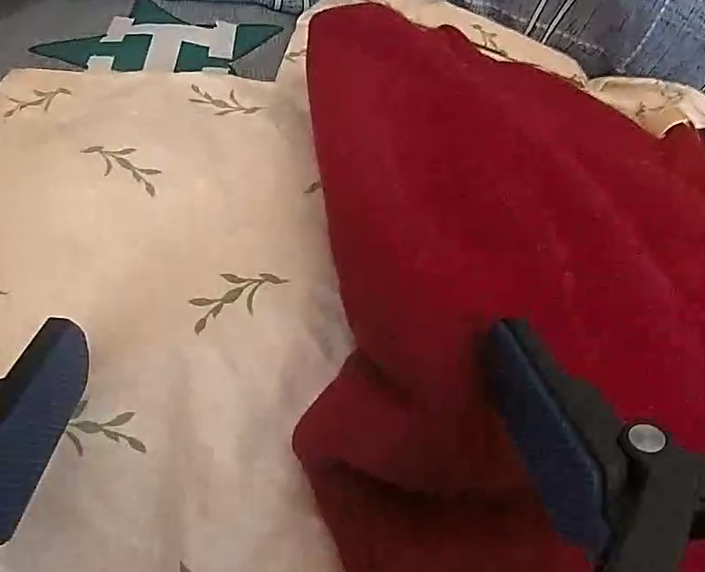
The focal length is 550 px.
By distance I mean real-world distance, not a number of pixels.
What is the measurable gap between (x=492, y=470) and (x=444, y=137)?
83mm

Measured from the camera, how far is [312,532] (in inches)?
4.49

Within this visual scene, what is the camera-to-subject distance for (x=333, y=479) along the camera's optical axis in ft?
0.382

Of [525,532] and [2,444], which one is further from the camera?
[525,532]

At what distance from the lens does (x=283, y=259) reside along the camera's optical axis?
0.146 m

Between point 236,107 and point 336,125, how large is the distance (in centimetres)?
4.7

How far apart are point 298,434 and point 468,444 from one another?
0.121 ft

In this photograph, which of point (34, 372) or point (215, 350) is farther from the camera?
point (215, 350)

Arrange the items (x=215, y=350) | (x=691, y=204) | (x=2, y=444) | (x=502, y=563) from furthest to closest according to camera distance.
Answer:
(x=691, y=204) > (x=215, y=350) > (x=502, y=563) > (x=2, y=444)

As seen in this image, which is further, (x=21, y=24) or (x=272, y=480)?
(x=21, y=24)

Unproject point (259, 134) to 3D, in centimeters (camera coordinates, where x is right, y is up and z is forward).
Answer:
(-2.9, 4.8, 16.7)

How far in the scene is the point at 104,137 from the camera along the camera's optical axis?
0.150 metres

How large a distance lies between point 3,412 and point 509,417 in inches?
3.54

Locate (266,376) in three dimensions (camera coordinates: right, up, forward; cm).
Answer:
(-2.0, -2.2, 12.9)

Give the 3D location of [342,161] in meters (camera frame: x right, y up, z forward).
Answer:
(-0.003, 0.032, 0.140)

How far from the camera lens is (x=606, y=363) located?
0.129 metres

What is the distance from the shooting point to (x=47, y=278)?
125 millimetres

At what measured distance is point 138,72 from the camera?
0.574 feet

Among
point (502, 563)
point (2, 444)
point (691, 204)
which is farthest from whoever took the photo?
point (691, 204)

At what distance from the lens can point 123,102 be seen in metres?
0.163

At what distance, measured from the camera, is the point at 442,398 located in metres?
0.113

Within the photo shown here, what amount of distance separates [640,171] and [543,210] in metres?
0.071

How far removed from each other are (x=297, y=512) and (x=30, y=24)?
210mm
